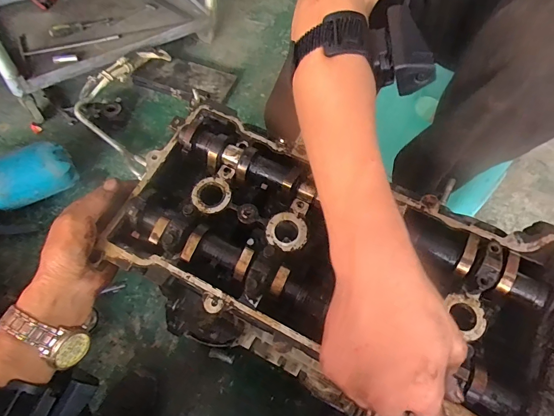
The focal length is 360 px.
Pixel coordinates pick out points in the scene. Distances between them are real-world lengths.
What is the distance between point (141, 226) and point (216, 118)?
15.1cm

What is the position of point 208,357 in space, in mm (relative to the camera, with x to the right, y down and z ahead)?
(-146, 316, 762)

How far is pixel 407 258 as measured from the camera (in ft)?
0.721

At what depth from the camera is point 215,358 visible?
0.766 m

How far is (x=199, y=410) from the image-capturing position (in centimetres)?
72.3

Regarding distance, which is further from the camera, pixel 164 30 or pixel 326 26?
pixel 164 30

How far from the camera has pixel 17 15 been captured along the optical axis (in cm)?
110.6

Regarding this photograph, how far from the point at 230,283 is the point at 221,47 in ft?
3.909

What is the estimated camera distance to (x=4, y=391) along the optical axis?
30.7 centimetres

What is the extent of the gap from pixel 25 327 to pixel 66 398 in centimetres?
9.1

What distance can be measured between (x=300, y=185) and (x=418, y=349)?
195 millimetres

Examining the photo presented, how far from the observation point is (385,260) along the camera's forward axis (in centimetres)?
22.1

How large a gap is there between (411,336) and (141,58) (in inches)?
44.64

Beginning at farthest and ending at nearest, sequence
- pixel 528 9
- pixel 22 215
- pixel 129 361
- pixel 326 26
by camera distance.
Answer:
pixel 22 215 > pixel 129 361 > pixel 528 9 > pixel 326 26

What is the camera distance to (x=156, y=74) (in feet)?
3.847

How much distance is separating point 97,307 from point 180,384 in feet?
0.789

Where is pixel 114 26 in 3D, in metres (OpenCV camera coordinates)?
(-0.516, -0.575, 1.137)

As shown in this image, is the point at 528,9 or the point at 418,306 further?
the point at 528,9

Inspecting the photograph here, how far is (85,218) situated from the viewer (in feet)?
1.125

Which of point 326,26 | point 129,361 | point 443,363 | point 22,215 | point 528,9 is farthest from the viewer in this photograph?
point 22,215

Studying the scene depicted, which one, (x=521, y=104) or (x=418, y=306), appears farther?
(x=521, y=104)

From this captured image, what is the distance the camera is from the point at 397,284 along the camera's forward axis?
0.707 feet

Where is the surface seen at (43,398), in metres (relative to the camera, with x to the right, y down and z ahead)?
(-0.217, 0.176, 0.333)
